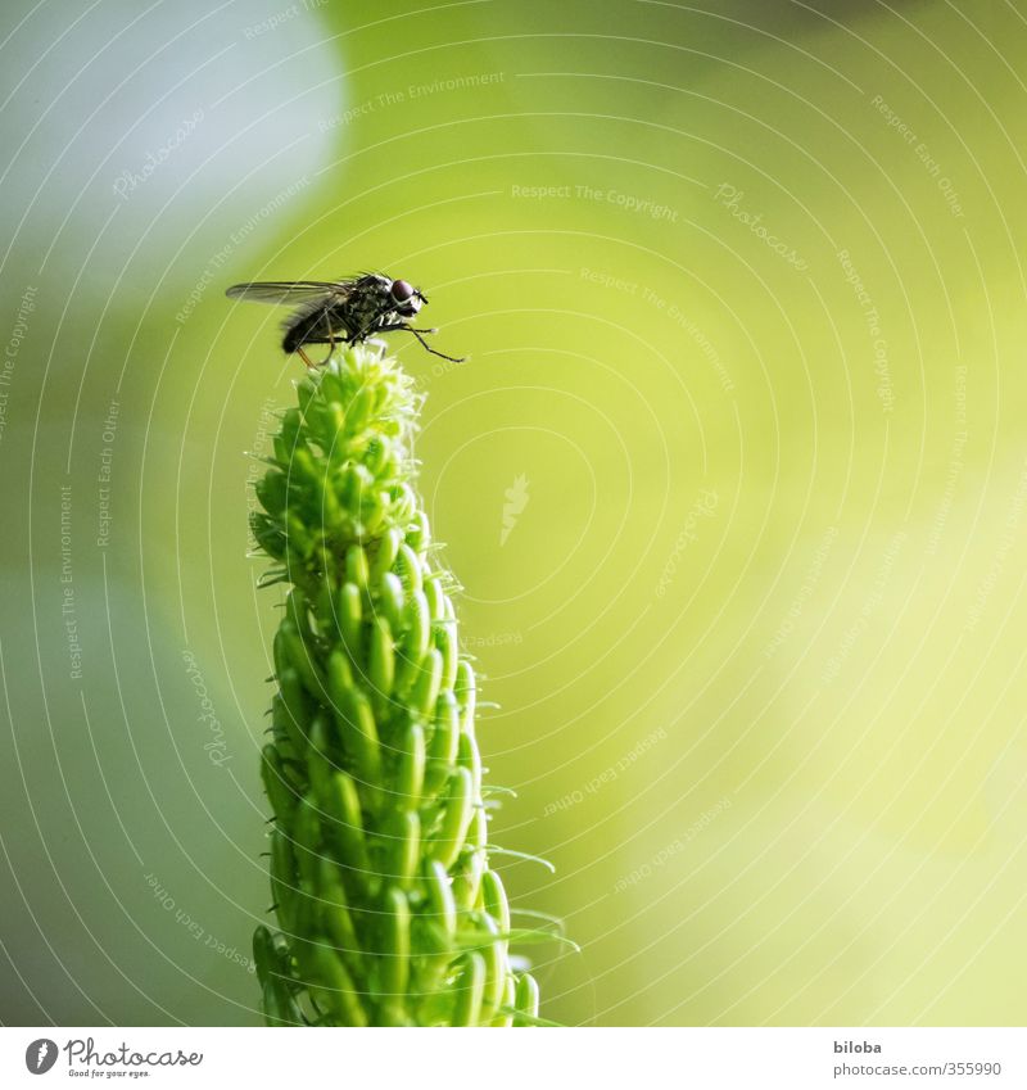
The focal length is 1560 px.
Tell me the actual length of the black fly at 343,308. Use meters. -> I'd guess 0.010 m.
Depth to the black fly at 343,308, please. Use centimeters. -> I'd estimate 6.3 cm.
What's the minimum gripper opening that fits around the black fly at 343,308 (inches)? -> The black fly at 343,308: about 0.1 in.
